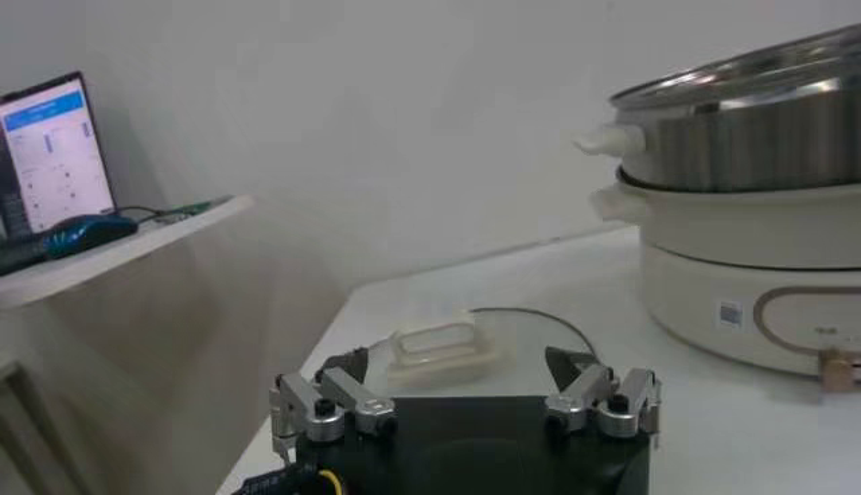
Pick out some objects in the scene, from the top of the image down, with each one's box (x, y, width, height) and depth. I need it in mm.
- stainless steel steamer pot: [576, 24, 285, 168], 261 mm
- white electric cooker: [574, 26, 287, 364], 292 mm
- laptop: [0, 73, 116, 166], 749 mm
- white plastic handle: [573, 124, 73, 33], 362 mm
- white plastic handle: [589, 184, 63, 41], 401 mm
- white shelf: [0, 196, 254, 113], 372 mm
- black computer mouse: [42, 214, 97, 44], 496 mm
- white plastic handle: [390, 323, 97, 43], 429 mm

